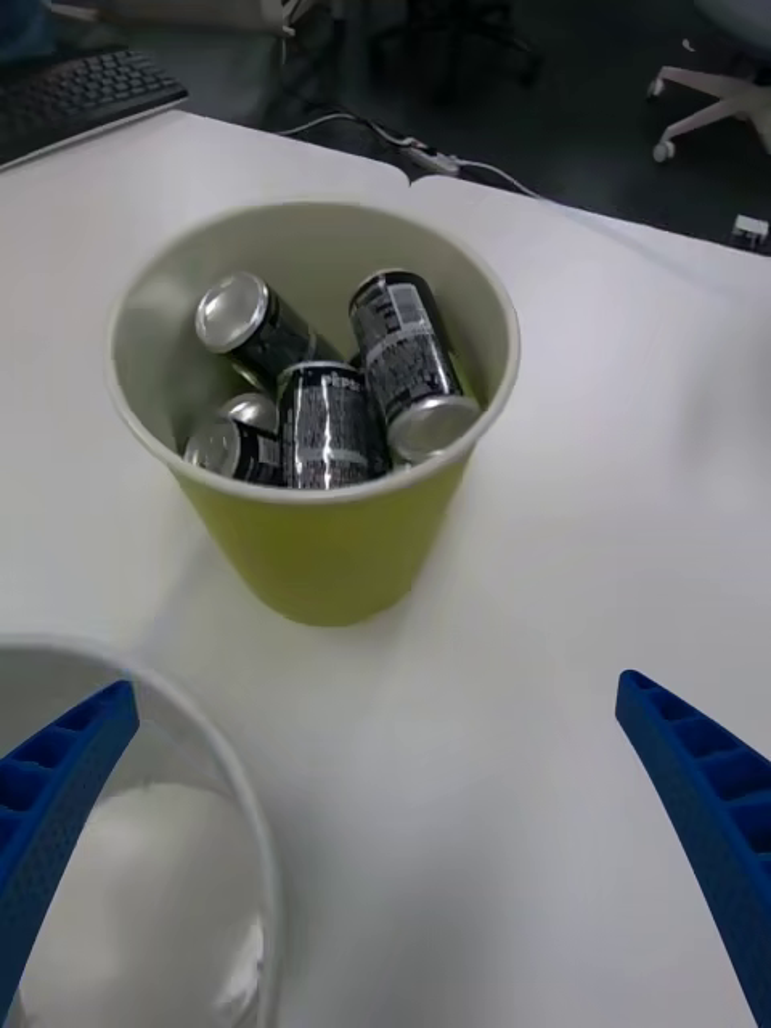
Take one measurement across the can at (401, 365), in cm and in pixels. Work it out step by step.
Real size ~ 4.7 cm
Opposite edges: (366, 380), (448, 346)
Apparent size = sqrt((448 - 366)**2 + (380 - 346)**2) = 89 px
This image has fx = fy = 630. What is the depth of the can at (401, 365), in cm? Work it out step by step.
Depth = focal length * real size / apparent size = 630 * 4.7 / 89 = 33.3 cm
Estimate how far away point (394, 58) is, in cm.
276.0
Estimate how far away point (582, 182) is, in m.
2.280
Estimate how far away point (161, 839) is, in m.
0.399
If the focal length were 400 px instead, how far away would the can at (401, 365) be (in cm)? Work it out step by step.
Depth = focal length * real size / apparent size = 400 * 4.7 / 89 = 21.1 cm
